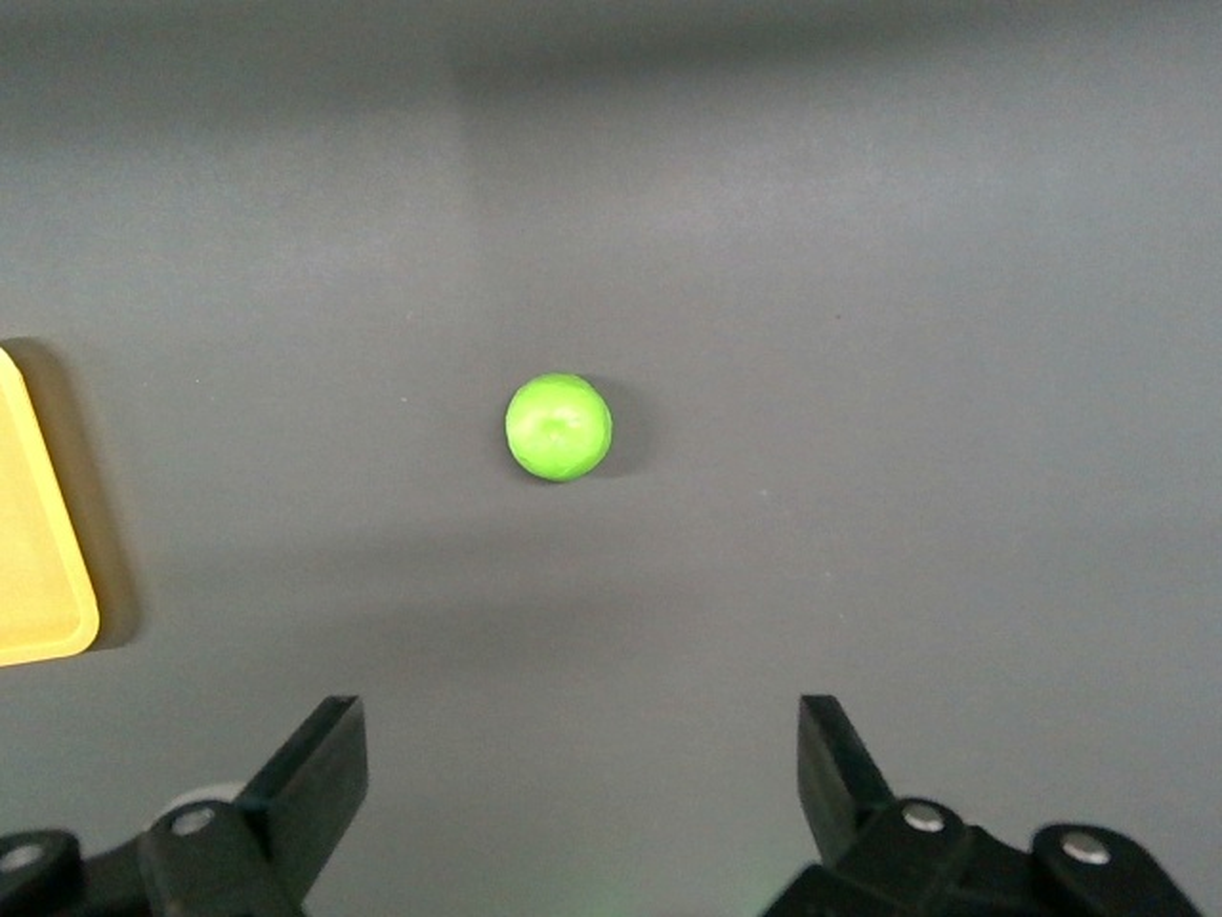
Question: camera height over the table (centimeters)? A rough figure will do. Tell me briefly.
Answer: The camera is at 57 cm.

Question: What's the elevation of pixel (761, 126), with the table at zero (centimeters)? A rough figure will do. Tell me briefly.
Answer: Its height is 0 cm.

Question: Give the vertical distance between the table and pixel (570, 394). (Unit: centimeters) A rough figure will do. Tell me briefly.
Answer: It's 5 cm up.

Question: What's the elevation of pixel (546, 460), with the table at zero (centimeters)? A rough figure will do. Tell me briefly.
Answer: Its height is 6 cm.

